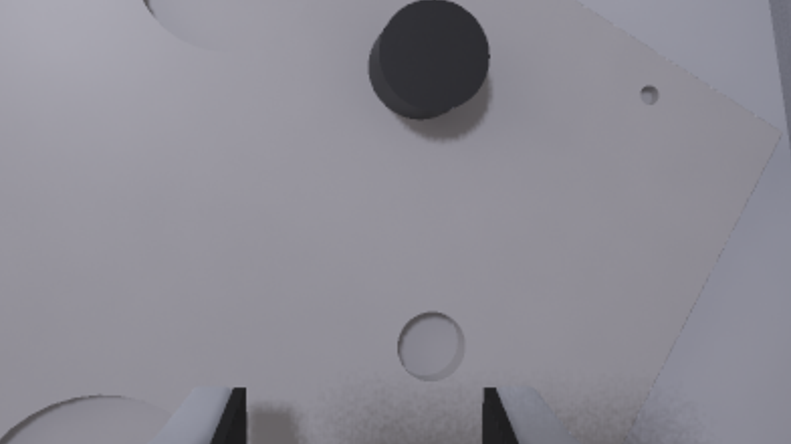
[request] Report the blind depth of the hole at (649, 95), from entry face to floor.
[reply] 4 mm.
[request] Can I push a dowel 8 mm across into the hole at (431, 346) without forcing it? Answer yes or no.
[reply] Yes.
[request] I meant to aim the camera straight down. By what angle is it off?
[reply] 10 degrees.
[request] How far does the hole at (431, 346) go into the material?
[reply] 7 mm.
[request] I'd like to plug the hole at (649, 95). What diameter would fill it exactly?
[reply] 5 mm.
